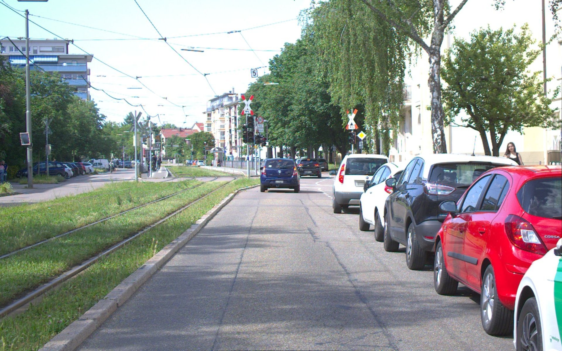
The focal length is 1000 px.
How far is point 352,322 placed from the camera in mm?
9480

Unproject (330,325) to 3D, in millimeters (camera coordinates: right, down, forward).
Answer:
(465, 1377, 9027)

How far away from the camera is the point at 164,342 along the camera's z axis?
8180mm

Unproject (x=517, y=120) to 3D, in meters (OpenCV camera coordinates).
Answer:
(10.12, -2.18, 42.65)

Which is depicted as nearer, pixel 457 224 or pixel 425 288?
pixel 457 224

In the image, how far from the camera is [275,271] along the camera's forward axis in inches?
520

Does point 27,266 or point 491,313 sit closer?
point 491,313

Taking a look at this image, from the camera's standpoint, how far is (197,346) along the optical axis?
803cm

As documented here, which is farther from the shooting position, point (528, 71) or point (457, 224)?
point (528, 71)

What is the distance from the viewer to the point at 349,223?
23070mm

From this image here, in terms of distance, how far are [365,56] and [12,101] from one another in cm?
4009

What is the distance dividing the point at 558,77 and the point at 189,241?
35.7 m

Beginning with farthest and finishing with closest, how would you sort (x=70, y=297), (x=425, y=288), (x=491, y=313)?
(x=425, y=288), (x=70, y=297), (x=491, y=313)

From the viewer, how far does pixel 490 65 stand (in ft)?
140

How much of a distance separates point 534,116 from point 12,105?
137 feet

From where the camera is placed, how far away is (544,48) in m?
49.3

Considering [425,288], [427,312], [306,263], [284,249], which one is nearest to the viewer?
[427,312]

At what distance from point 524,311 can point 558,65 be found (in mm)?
44355

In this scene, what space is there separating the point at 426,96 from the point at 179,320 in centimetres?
4433

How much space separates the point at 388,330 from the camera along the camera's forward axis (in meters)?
9.03

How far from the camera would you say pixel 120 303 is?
31.8ft

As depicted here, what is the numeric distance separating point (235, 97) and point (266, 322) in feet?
172

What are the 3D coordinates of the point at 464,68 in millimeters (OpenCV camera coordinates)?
(7755, -4313, 41993)
